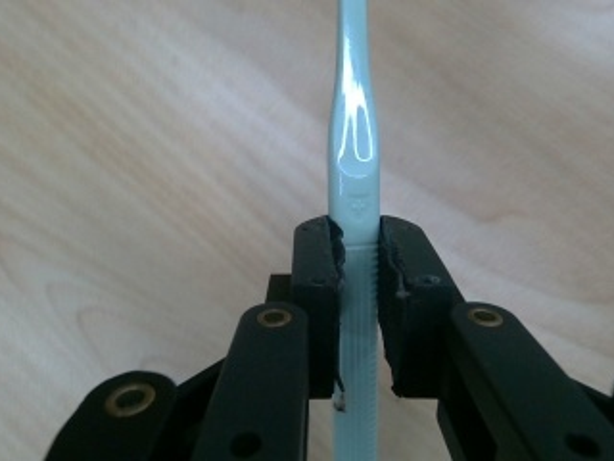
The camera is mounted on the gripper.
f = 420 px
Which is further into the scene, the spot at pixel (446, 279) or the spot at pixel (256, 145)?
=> That's the spot at pixel (256, 145).
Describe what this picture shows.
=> A black gripper holds a pale blue plastic handle, which looks like a toothbrush's, over a light wood-grain surface.
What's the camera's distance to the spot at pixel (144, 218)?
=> It's about 0.158 meters away.
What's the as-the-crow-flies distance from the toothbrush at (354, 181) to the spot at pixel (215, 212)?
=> I'd say 0.078 meters.
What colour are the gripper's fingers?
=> Black
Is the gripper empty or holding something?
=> Holding something
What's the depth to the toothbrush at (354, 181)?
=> The toothbrush at (354, 181) sits about 0.095 meters away.
